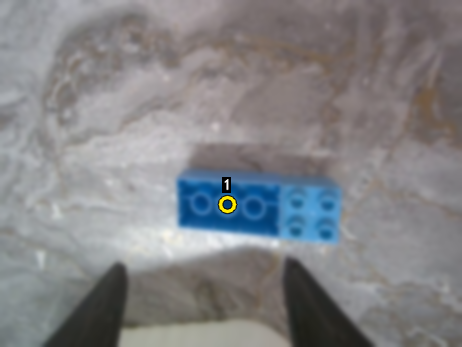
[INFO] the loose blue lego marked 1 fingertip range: 5.8 cm.
